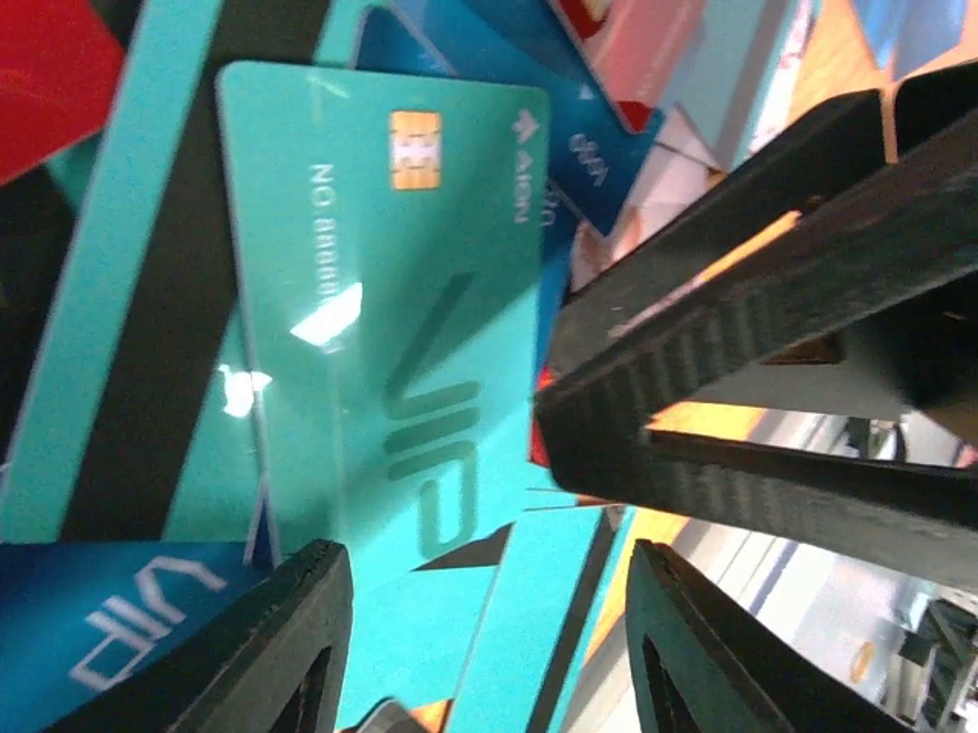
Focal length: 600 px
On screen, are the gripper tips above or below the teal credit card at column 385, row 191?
Below
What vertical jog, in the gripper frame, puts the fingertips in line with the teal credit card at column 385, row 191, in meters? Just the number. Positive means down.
-0.056
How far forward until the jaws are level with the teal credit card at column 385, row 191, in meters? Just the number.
0.018
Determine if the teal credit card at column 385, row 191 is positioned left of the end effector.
Yes
